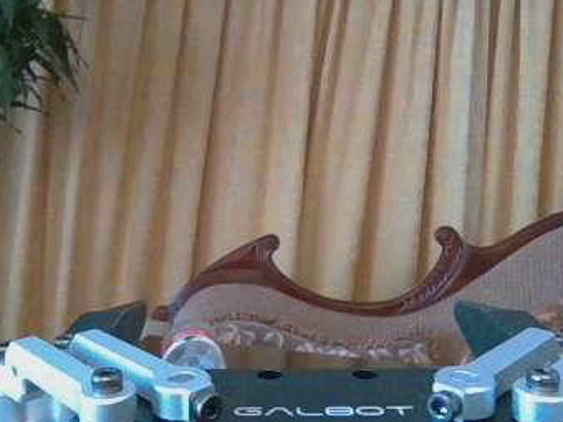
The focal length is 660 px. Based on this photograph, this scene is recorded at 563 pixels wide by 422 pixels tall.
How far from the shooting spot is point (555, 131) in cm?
260.5

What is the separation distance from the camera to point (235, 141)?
2609 mm

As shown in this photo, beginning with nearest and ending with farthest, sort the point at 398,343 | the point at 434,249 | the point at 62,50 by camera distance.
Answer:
1. the point at 398,343
2. the point at 62,50
3. the point at 434,249

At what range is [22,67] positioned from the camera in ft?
7.155

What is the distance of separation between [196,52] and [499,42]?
4.011 feet

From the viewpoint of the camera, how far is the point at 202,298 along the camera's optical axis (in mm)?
2034

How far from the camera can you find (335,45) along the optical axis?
259.2 cm

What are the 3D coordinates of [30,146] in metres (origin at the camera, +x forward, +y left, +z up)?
(2.592, 1.011, 0.261)

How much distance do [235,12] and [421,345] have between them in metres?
1.503

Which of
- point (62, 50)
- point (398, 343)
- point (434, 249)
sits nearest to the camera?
point (398, 343)

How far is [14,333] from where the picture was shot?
8.431 feet

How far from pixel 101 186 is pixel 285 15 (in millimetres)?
1013

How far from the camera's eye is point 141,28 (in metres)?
2.601

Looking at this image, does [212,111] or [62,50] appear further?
[212,111]

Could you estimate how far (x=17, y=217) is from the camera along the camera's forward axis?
2.590 m

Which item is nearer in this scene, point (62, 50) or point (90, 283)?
point (62, 50)

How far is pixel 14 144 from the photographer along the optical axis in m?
2.595

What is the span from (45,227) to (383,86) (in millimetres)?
1476

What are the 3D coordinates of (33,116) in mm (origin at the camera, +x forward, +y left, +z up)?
(2589, 1000, 382)

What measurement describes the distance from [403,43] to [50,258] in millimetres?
1653

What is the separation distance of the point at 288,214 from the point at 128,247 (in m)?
0.659

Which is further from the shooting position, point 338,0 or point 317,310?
point 338,0

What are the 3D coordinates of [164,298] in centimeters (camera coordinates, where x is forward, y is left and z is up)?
(256.2, 45.5, -33.8)
